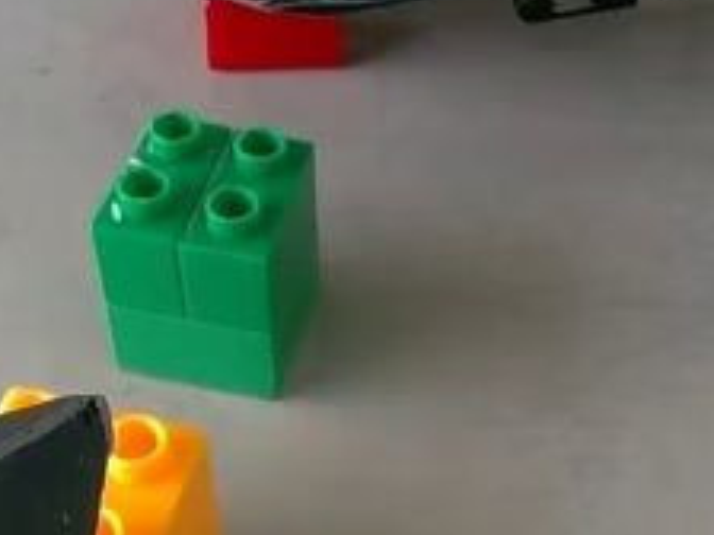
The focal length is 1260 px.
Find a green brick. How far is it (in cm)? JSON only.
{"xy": [141, 214], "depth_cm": 20.9}
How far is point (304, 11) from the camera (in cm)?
27.4
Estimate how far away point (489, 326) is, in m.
0.241
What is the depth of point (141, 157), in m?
0.219
